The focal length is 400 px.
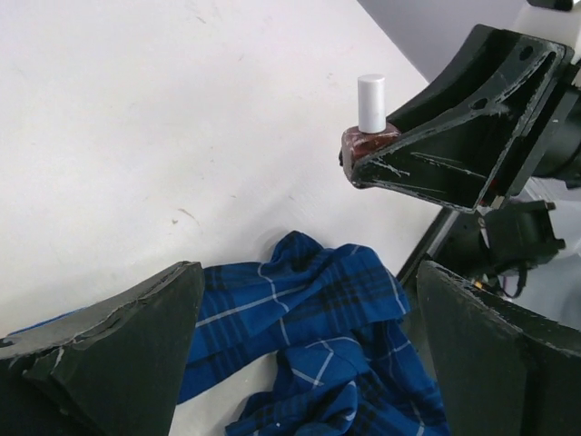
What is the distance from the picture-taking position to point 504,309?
92mm

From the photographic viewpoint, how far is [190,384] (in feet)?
1.171

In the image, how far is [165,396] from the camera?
4.57 inches

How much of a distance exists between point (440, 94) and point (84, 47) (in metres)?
0.384

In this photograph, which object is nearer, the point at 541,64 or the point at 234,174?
the point at 541,64

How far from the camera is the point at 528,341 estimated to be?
0.237 ft

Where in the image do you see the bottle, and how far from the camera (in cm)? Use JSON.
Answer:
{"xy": [369, 136], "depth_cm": 22.9}

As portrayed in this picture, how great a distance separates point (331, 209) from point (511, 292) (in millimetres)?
275

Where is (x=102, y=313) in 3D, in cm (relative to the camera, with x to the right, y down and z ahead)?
(-4.4, 2.2, 9.4)

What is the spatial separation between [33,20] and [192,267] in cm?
42.5

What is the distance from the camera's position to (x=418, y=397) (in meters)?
0.358

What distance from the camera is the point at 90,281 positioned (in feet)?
1.189

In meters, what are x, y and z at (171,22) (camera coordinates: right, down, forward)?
(-0.146, -0.240, 0.492)

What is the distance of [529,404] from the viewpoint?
69 mm

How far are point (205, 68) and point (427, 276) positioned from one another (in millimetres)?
438

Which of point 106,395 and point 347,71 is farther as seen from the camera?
point 347,71

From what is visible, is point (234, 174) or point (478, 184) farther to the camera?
point (234, 174)

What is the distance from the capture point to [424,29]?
2.183 ft

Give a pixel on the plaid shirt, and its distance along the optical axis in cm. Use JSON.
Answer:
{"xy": [330, 310], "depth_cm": 38.8}
